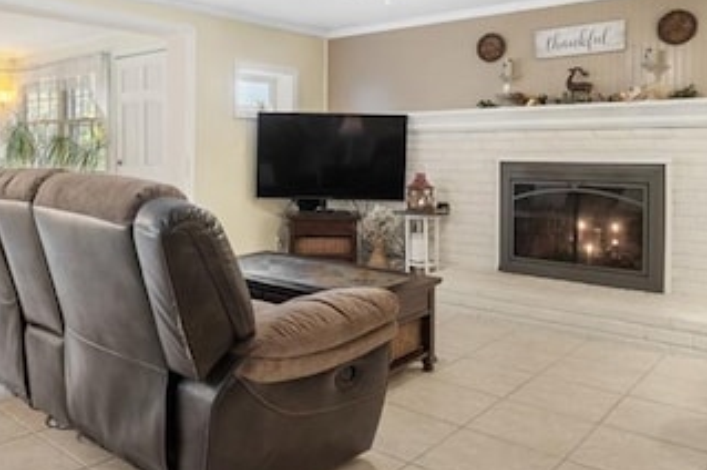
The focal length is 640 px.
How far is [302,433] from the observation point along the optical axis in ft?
7.05

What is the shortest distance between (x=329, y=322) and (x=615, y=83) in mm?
3541

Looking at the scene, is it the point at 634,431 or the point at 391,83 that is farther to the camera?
the point at 391,83

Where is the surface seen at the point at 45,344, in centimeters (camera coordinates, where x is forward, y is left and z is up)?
(246, 121, -42)

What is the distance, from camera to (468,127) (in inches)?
208

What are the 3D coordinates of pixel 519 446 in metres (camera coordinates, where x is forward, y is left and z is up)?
(2.69, -0.64, -0.81)

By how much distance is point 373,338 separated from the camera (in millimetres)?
2280

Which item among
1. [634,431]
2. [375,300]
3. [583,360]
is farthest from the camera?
[583,360]

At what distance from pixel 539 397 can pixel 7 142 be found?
659 centimetres

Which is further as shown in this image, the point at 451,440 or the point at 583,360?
the point at 583,360

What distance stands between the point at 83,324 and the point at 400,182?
12.4ft

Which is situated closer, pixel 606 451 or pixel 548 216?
pixel 606 451

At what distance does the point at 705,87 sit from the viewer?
4369 millimetres

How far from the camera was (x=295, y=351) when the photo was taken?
77.8 inches

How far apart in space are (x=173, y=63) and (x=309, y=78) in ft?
4.89

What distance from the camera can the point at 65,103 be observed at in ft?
22.2

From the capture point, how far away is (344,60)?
242 inches

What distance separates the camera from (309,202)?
19.0 ft

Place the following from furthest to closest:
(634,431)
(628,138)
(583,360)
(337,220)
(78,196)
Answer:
1. (337,220)
2. (628,138)
3. (583,360)
4. (634,431)
5. (78,196)

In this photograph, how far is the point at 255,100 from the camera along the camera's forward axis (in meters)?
5.77

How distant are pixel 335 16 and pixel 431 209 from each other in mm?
1896

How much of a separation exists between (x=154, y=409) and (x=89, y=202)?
672 millimetres

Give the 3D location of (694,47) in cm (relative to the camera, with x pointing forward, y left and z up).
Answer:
(437, -228, 128)
